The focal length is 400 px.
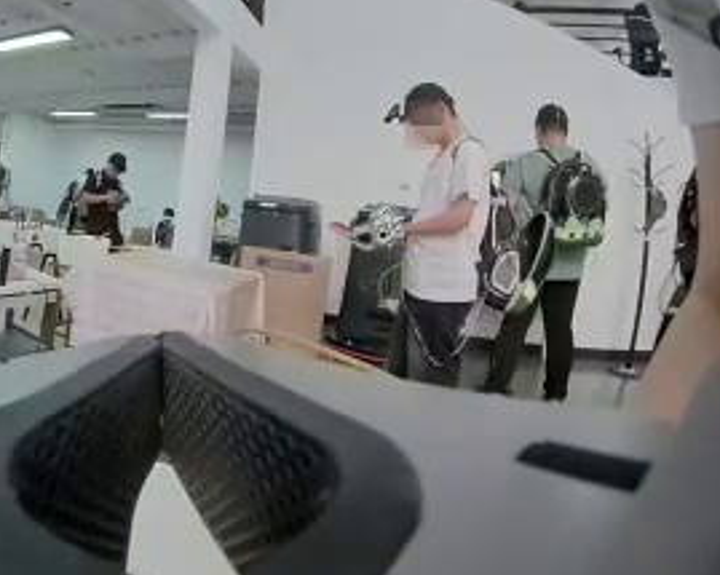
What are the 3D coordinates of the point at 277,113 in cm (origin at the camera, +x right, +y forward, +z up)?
(-67.3, 347.8, 156.6)

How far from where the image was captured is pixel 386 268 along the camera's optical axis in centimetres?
288.9

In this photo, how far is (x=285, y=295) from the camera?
9.291 feet

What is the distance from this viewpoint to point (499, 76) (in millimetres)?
3310

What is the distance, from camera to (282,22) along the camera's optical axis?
3.347 metres

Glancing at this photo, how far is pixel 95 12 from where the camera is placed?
2.324 metres

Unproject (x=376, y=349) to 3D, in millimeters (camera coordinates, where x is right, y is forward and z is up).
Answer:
(114, 3040, -418)

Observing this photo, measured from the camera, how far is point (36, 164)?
13.516 ft

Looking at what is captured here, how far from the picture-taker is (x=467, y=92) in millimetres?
3346

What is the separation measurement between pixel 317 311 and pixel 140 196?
10.410 ft

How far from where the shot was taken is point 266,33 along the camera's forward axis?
11.099ft

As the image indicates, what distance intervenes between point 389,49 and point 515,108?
1161 millimetres

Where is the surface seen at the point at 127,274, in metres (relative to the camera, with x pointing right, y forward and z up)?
(-0.842, 1.368, 0.009)

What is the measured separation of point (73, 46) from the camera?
289.5 centimetres

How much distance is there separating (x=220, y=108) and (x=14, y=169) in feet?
12.634

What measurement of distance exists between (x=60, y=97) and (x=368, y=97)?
3862 mm

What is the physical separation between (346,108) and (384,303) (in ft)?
5.607
